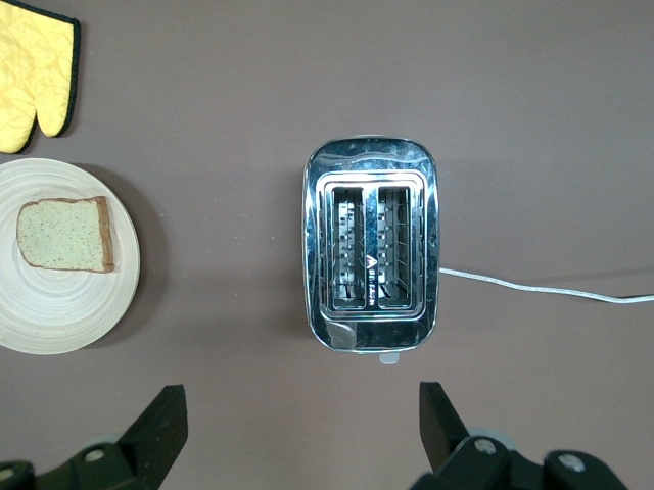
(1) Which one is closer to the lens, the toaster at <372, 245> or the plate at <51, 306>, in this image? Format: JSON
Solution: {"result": "toaster"}
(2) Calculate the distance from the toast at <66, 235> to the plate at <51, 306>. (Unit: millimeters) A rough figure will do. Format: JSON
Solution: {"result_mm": 127}
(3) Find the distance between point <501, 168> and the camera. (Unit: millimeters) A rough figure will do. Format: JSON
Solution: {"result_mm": 614}
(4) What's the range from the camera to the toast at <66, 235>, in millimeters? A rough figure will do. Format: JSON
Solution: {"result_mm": 597}
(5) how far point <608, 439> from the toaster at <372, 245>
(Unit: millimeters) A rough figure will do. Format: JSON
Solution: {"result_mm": 553}
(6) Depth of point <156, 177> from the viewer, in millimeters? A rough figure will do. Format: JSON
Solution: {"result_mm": 625}
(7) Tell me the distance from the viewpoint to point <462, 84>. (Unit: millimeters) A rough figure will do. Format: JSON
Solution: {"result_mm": 605}
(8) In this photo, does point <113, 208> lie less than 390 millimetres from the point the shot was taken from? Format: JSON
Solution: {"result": false}
